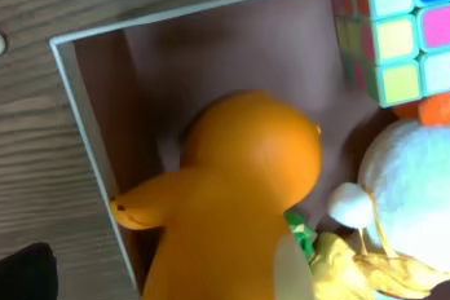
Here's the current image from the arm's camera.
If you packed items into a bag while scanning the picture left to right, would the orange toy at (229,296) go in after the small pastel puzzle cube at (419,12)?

no

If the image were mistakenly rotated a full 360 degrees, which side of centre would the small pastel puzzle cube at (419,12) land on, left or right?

right

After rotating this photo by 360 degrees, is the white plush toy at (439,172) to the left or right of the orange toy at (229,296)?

right

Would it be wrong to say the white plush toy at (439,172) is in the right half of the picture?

no

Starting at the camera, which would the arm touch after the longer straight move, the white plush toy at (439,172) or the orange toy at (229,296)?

the white plush toy

